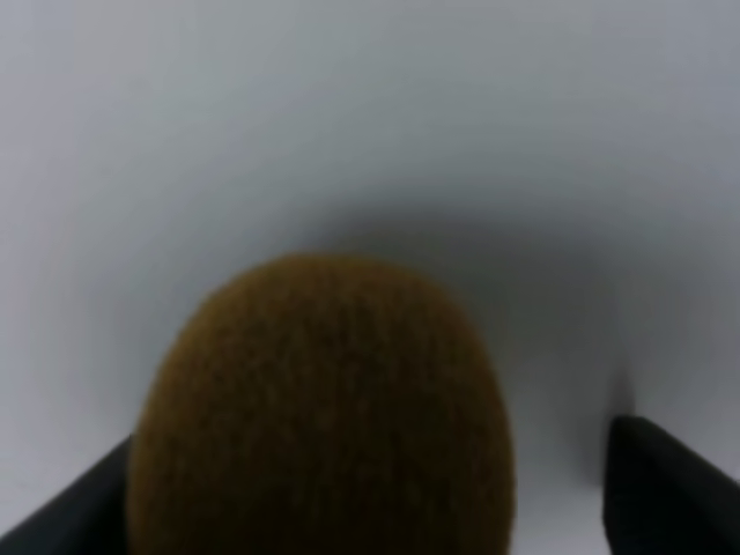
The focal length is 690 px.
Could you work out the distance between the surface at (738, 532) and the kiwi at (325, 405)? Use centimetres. Approximately 5.1 centimetres
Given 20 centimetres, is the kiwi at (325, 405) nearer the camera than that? Yes
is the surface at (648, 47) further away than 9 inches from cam No
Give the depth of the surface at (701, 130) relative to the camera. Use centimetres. Approximately 10.9 centimetres
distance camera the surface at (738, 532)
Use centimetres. Approximately 8.2 centimetres
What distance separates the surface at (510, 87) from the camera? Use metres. Approximately 0.107 metres
